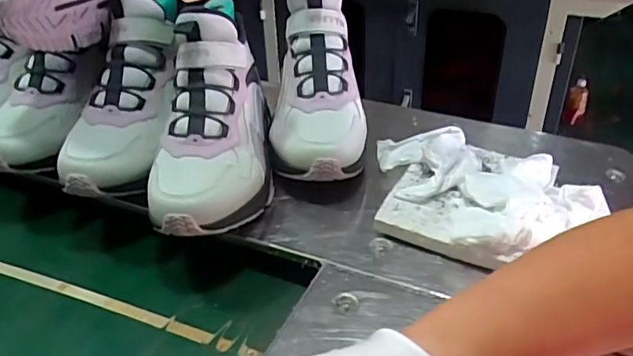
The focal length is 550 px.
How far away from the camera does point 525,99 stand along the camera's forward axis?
1.79m

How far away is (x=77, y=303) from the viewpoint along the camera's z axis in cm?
47.2

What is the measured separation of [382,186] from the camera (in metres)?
0.54

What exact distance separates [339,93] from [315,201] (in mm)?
112

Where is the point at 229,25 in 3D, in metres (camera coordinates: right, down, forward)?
(-0.078, -0.138, 0.492)

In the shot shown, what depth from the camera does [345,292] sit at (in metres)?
0.43

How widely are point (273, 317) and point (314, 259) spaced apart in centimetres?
5.8

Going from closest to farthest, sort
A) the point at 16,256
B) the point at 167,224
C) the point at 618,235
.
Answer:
the point at 618,235
the point at 167,224
the point at 16,256

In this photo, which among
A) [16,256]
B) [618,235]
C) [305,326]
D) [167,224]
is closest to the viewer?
[618,235]

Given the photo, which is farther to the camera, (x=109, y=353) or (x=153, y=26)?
(x=153, y=26)

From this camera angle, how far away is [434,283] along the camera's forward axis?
43.0 centimetres

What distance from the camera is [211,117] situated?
1.608 ft

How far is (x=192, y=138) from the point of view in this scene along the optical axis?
0.48m

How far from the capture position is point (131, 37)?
53.3cm

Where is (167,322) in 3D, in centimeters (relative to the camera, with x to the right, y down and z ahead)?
(-12.2, 11.8, 45.1)

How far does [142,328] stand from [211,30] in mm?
261

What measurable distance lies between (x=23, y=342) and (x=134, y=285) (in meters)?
0.09

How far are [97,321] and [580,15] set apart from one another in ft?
4.67

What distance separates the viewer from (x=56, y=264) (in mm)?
506

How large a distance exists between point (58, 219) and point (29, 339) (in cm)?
14.9

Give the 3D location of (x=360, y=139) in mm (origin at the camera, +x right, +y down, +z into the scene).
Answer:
(43, -37, 524)

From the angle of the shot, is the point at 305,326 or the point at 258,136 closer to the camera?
the point at 305,326
